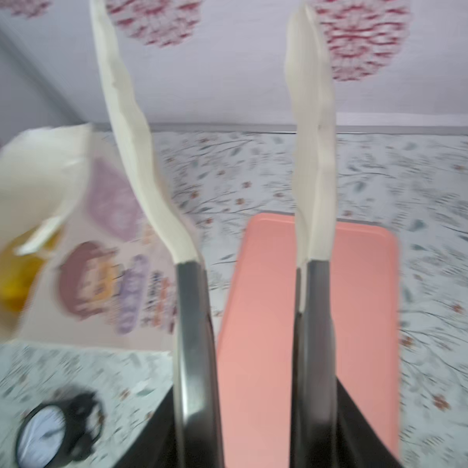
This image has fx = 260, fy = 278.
The gripper's remaining advance to be level with the pink tray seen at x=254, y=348 is 0.23 metres.
